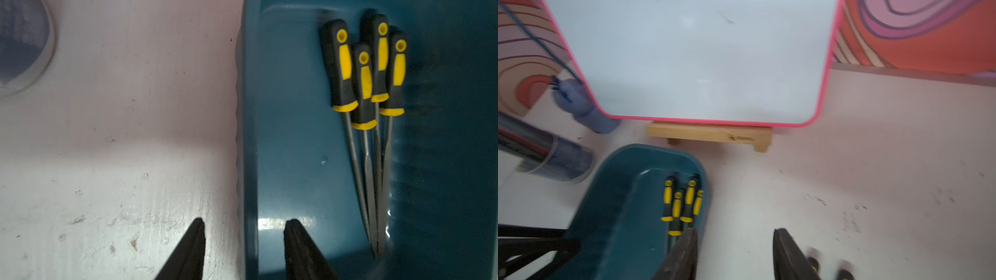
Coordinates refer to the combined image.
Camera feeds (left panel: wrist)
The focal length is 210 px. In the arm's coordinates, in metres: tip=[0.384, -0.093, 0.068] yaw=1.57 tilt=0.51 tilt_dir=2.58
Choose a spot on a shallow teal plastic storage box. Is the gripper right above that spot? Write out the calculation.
Shallow teal plastic storage box: at (454, 22)
Spot straight below the gripper: (244, 231)
Offset right in the picture ≈ 0.148 m
Offset up in the picture ≈ 0.103 m
Picture right, in the arm's axes = (cos(yaw), sin(yaw)) = (cos(1.57), sin(1.57)) = (0.001, 1.000)
Picture up, in the arm's axes = (-sin(yaw), cos(yaw)) = (-1.000, 0.001)
Move = offset right · picture right + offset up · picture up = 0.148 · (0.001, 1.000) + 0.103 · (-1.000, 0.001) = (-0.103, 0.148) m
Target = tip + move = (0.384, -0.093) + (-0.103, 0.148) = (0.281, 0.055) m
Length of the move = √((-0.103)² + 0.148²) = 0.180 m
Lined up (within 0.02 m)? 0.180 ≥ 0.02, so no
